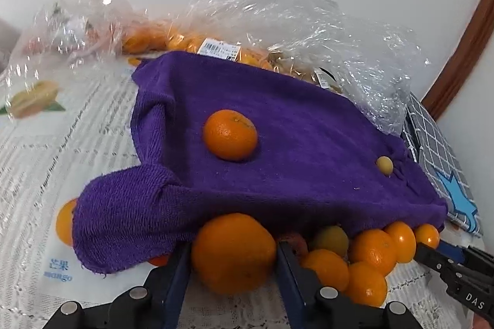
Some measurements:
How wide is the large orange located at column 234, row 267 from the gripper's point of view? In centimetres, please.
3.8 centimetres
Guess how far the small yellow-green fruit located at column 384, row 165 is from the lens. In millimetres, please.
246 millimetres
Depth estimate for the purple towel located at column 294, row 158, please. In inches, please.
8.4 inches
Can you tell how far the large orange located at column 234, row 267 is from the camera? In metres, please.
0.098 metres
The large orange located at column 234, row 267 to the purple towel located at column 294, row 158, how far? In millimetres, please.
143 millimetres
